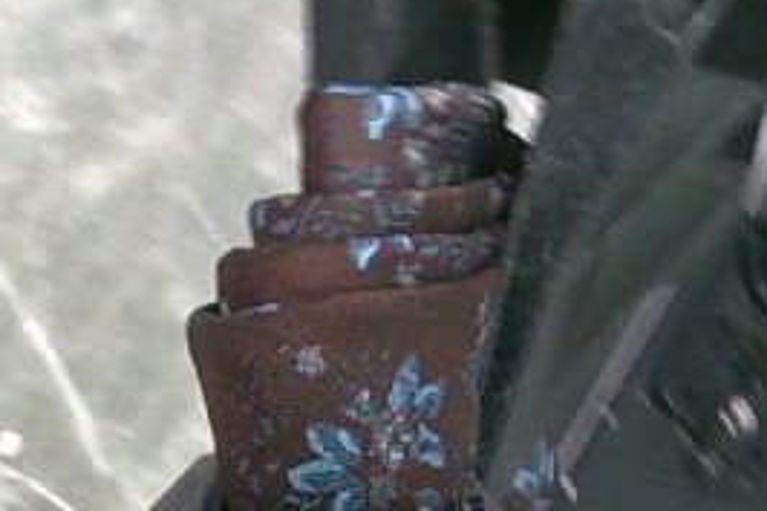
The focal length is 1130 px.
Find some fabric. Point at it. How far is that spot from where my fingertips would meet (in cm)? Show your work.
Where the fingertips would meet: at (343, 491), depth ≈ 14.9 cm
Fabric: at (338, 350), depth ≈ 11.8 cm
Ahead = object depth - fingertip depth = 11.8 - 14.9 = -3.1 cm
Right of the fingertips ≈ 0.1 cm
Down from the fingertips ≈ -1.8 cm
Distance = √(ahead² + right² + down²) = √((-3.1)² + 0.1² + (-1.8)²) = 3.6 cm
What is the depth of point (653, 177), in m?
0.154
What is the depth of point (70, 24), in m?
0.419
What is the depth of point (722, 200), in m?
0.193
